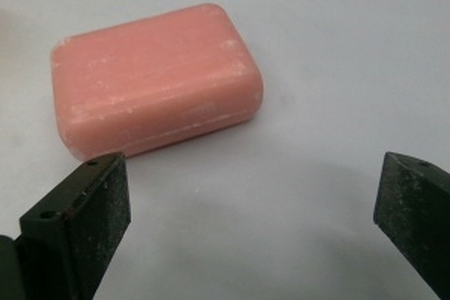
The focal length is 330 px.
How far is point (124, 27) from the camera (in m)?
0.134
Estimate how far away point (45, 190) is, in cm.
13.0
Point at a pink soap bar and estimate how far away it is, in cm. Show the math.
Location: (158, 82)
Edges: (56, 107), (251, 58)
Apparent size = √((251 - 56)² + (107 - 58)²) = 201 px
Physical size ≈ 7.4 cm
Depth = focal length × physical size / apparent size = 330 × 7.4 / 201 = 12.1 cm
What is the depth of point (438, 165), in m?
0.132
